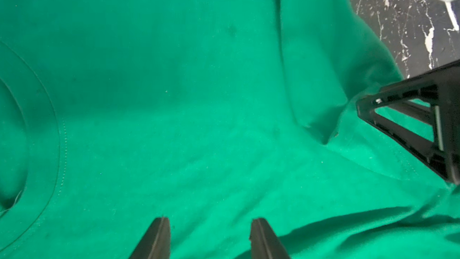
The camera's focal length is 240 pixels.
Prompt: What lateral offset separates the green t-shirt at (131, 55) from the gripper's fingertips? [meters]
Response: 0.065 to the left

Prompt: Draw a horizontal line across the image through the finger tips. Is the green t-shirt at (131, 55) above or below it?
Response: above

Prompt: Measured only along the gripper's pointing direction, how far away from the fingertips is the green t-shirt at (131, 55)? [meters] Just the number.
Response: 0.122

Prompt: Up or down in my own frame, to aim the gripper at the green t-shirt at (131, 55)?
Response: up

